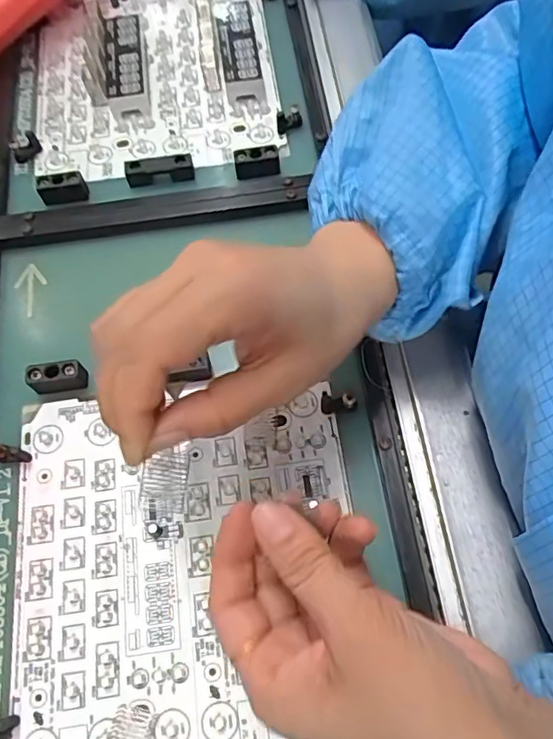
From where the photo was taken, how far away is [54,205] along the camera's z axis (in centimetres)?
38.3

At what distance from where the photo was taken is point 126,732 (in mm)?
242

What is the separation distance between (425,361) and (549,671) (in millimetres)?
164

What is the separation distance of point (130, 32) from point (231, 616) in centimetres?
43.4

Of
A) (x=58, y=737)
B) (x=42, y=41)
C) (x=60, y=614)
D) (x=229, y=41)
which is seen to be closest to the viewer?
(x=58, y=737)

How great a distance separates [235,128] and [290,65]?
14.2cm

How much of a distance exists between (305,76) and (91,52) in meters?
0.161

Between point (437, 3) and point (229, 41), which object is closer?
point (229, 41)

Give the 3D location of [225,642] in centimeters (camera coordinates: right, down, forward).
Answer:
(-1.9, 10.4, 20.1)

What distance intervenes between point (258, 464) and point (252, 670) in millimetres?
122

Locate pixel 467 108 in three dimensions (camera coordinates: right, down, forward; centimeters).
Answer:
(9.4, -12.6, 28.3)

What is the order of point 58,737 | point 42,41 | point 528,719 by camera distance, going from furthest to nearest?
point 42,41
point 58,737
point 528,719

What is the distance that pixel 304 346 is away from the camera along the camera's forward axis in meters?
0.219

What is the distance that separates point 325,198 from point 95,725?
0.901 ft

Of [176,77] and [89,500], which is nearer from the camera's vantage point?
[89,500]

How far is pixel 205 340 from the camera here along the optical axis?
0.644 ft

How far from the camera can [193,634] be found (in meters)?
0.261

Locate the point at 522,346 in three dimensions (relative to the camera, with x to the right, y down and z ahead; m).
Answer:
(0.091, -0.008, 0.204)

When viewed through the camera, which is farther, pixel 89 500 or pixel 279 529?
pixel 89 500

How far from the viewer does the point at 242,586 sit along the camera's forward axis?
21.1cm

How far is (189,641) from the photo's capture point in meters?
0.259

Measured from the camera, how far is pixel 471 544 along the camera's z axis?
0.868 ft

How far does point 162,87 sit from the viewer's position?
43.9 cm
